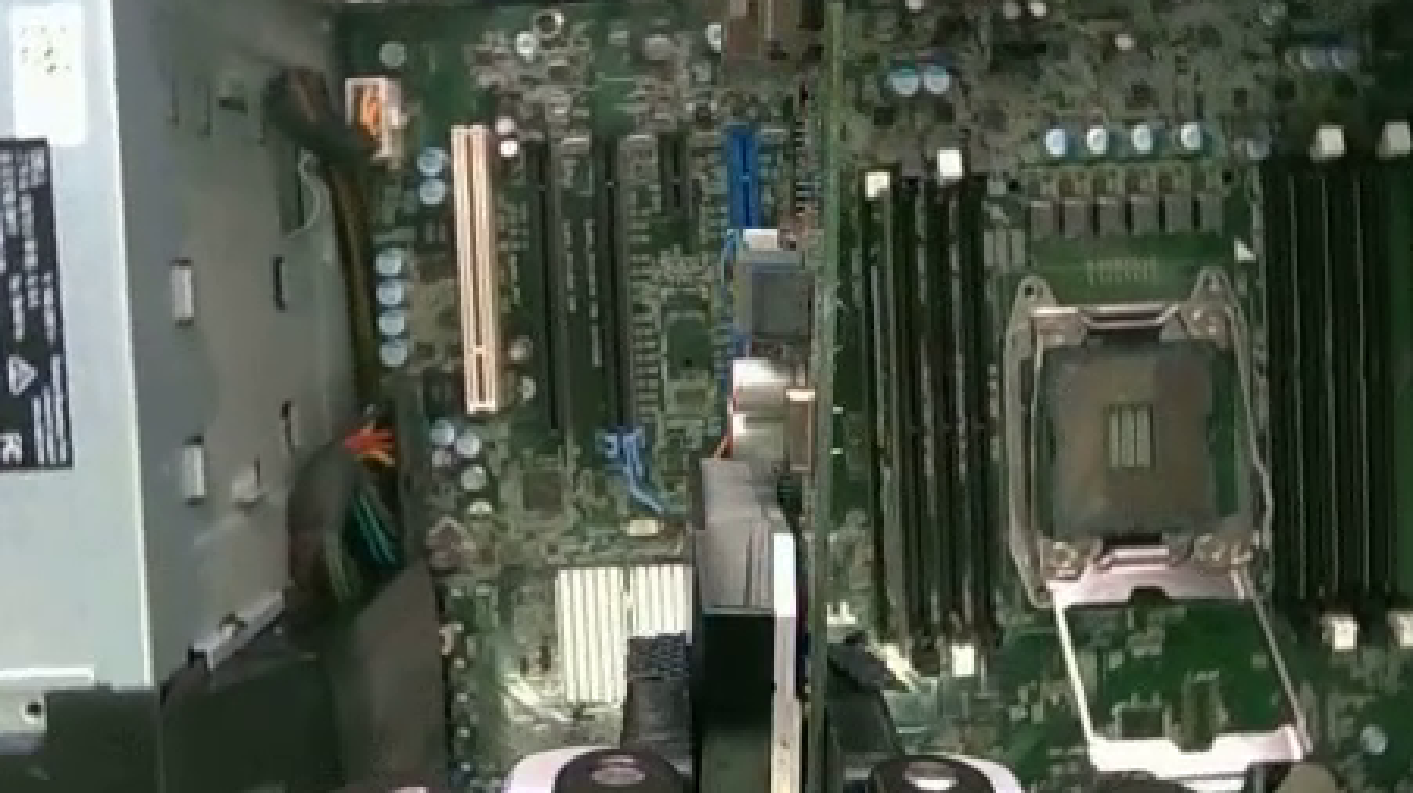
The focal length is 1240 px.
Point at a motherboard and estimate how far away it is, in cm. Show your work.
Position in the image: (1048, 261)
Endpoints: (394, 437), (1411, 376)
Size in pixels = √((1411 − 394)² + (437 − 376)²) = 1019 px
Physical size ≈ 31.1 cm
Depth = focal length × physical size ÷ size in pixels = 1240 × 31.1 ÷ 1019 = 37.8 cm
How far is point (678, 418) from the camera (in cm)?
38.3
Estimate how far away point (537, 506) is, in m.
0.383
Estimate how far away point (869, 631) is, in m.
0.382
